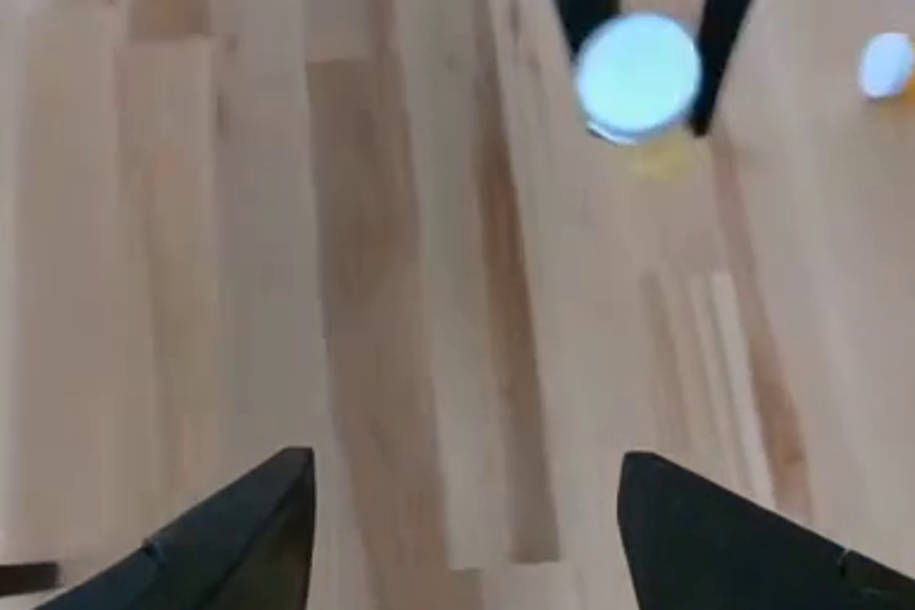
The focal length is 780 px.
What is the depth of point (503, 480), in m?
0.32
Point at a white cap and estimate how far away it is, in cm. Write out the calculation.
Pixel: (887, 70)
Edge pixels: (887, 34), (887, 96)
Size in pixels = 96 - 34 = 62 px
True size ≈ 2.7 cm
Distance from the camera = focal length × true size / size in pixels = 780 × 2.7 / 62 = 34.0 cm
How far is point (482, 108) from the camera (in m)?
0.35
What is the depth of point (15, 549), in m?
0.32
